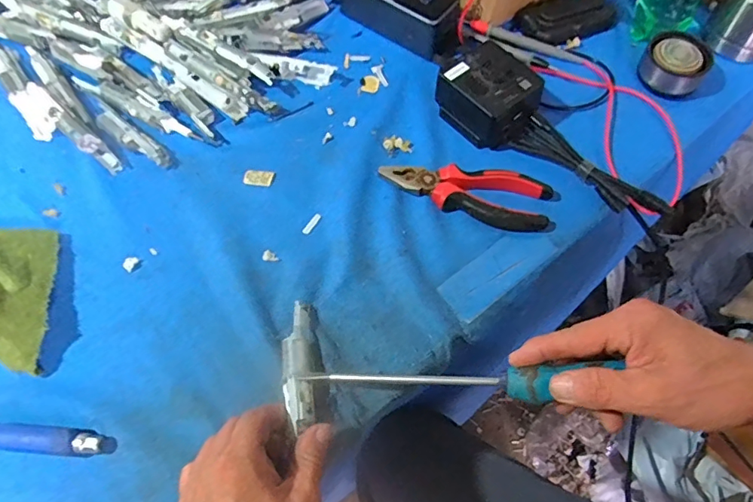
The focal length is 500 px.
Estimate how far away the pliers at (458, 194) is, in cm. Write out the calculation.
Edges: (377, 172), (555, 198)
Real size across the line of sight ≈ 16.6 cm
Size in pixels = √((555 - 377)² + (198 - 172)²) = 180 px
Distance = focal length × real size / size in pixels = 500 × 16.6 / 180 = 46.1 cm
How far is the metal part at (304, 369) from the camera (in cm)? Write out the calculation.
Edges: (296, 303), (313, 424)
Real size across the line of sight ≈ 9.3 cm
Size in pixels = √((313 - 296)² + (424 - 303)²) = 122 px
Distance = focal length × real size / size in pixels = 500 × 9.3 / 122 = 38.1 cm
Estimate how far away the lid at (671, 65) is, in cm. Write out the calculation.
Edges: (692, 36), (654, 94)
Real size across the line of sight ≈ 7.5 cm
Size in pixels = √((692 - 654)² + (94 - 36)²) = 69 px
Distance = focal length × real size / size in pixels = 500 × 7.5 / 69 = 54.3 cm
